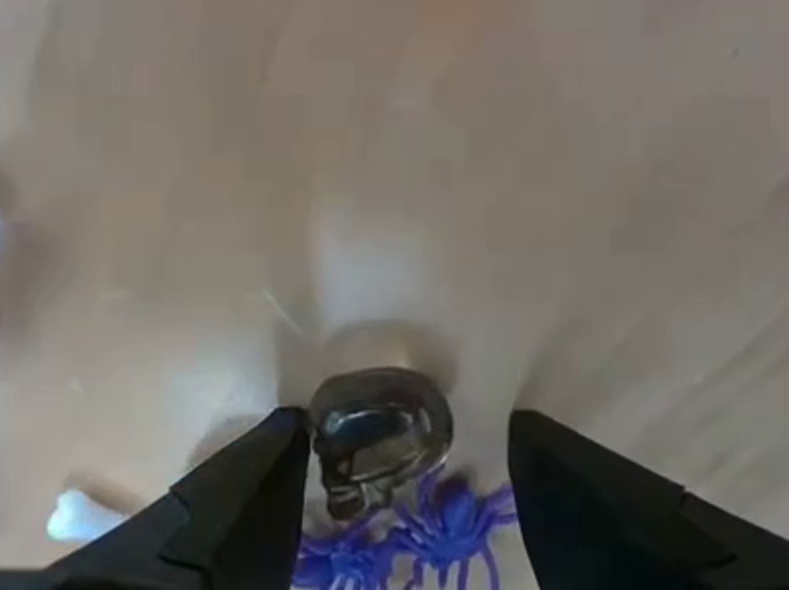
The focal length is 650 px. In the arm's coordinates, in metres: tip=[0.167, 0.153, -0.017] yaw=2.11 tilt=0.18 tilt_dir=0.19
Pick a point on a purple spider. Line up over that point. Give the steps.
Purple spider: pixel (441, 535)
Where the gripper would land: (418, 444)
Offset right in the picture ≈ 0.004 m
Offset up in the picture ≈ -0.020 m
Picture right, in the arm's axes = (cos(yaw), sin(yaw)) = (cos(2.11), sin(2.11)) = (-0.513, 0.858)
Picture up, in the arm's axes = (-sin(yaw), cos(yaw)) = (-0.858, -0.513)
Move = offset right × picture right + offset up × picture up = 0.004 × (-0.513, 0.858) + (-0.020) × (-0.858, -0.513) = (0.015, 0.014) m
Target = tip + move = (0.167, 0.153) + (0.015, 0.014) = (0.182, 0.167) m
Length of the move = √(0.015² + 0.014²) = 0.021 m
Lined up before the move (within 0.02 m)? 0.021 ≥ 0.02, so no
